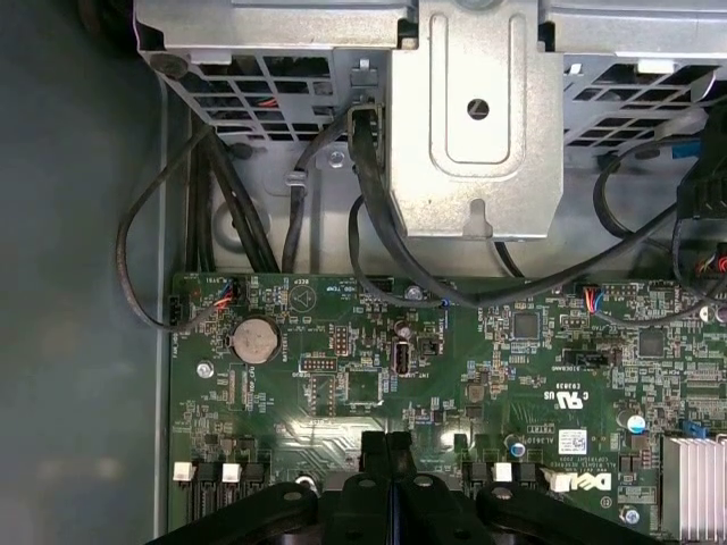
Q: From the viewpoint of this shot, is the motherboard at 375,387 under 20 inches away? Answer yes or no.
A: yes
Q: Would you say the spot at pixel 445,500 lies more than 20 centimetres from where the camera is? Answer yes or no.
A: no
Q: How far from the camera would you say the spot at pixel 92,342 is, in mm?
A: 150 millimetres
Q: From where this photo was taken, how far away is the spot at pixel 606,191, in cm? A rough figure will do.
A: 22 centimetres
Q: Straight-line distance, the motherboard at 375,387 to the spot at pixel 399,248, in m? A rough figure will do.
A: 0.09 metres
